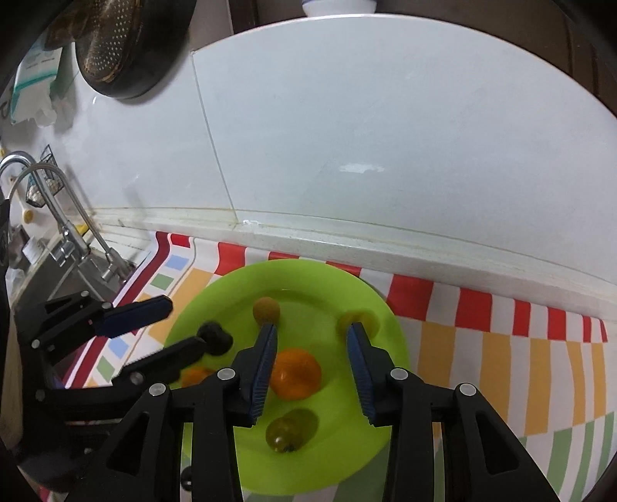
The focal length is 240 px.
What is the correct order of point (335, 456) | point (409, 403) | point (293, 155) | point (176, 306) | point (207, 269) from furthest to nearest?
point (207, 269) → point (176, 306) → point (293, 155) → point (335, 456) → point (409, 403)

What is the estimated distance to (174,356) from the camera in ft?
0.350

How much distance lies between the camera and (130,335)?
0.221m

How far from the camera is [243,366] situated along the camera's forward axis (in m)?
0.084

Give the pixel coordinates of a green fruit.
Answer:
(369, 320)

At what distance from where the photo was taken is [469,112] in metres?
0.114

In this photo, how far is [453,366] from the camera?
172 millimetres

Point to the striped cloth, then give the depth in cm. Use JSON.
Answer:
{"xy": [501, 348], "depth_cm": 17.1}

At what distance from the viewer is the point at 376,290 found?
0.229m

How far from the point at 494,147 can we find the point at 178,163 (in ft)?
1.034

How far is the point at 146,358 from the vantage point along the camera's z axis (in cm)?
9.3

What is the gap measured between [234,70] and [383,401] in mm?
236

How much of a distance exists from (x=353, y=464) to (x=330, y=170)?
227 millimetres

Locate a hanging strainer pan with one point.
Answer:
[116, 46]

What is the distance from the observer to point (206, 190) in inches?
9.85

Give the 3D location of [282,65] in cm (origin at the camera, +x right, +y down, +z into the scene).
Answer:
(-2.3, -15.0, 13.0)

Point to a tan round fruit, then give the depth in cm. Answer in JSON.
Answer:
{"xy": [266, 308], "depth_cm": 20.6}

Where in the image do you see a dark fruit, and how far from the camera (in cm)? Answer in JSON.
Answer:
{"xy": [215, 338], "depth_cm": 18.6}

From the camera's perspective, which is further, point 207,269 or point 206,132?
point 207,269

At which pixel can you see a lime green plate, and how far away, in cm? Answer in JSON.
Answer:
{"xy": [216, 301], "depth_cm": 22.8}

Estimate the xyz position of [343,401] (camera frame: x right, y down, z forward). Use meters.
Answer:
(0.024, 0.104, 0.161)

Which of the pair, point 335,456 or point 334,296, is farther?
point 334,296

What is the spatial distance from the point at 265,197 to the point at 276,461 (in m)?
0.239
